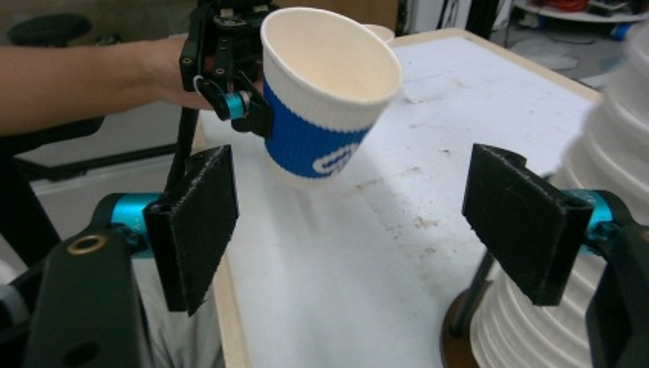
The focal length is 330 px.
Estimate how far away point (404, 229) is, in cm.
30.2
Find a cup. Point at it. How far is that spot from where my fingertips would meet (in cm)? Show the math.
Where the fingertips would meet: pixel (350, 202), depth ≈ 11.2 cm
Cup: pixel (332, 68), depth ≈ 20.3 cm
Forward = object depth - fingertip depth = 20.3 - 11.2 = 9.1 cm
Right of the fingertips ≈ -0.4 cm
Down from the fingertips ≈ -7.7 cm
Distance = √(forward² + right² + down²) = √(9.1² + (-0.4)² + (-7.7)²) = 11.9 cm
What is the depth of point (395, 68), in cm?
18.5
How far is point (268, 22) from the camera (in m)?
0.17
